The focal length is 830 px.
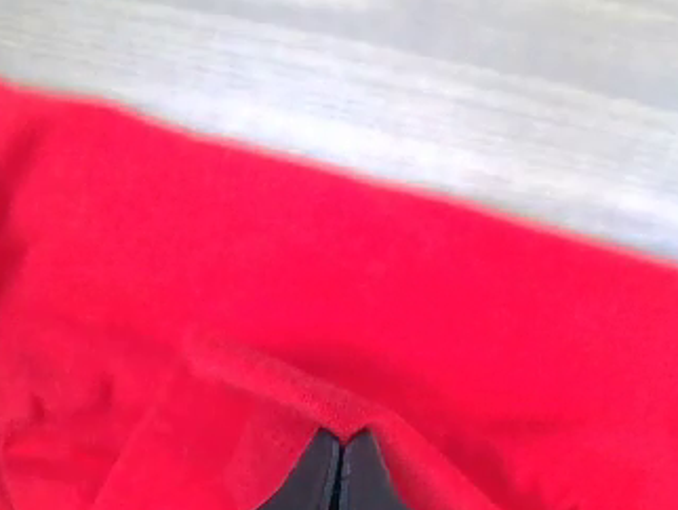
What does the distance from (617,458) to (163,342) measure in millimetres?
134

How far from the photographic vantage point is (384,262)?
234 mm

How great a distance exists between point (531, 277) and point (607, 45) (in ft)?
0.227

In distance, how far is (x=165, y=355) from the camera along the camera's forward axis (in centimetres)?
23.6

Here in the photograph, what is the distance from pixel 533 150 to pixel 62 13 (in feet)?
0.460

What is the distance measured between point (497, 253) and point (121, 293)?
10.8 centimetres

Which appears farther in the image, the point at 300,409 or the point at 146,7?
the point at 146,7

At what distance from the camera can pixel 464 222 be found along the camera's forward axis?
0.234 meters

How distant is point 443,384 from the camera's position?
230mm

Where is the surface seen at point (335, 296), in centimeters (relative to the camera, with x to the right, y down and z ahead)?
(-0.1, 1.2, 23.5)

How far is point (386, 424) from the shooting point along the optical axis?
8.93 inches

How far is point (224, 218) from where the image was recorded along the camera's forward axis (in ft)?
0.779

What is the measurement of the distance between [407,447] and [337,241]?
61 millimetres

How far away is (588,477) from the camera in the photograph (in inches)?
8.85

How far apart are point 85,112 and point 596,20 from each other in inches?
5.79

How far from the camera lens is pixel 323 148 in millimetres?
240

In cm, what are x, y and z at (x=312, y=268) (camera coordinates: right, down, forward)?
(-0.7, 0.4, 23.5)

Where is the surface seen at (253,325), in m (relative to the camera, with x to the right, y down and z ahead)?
(-0.024, 0.020, 0.235)

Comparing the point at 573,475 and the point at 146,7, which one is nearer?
the point at 573,475

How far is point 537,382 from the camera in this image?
0.229 metres
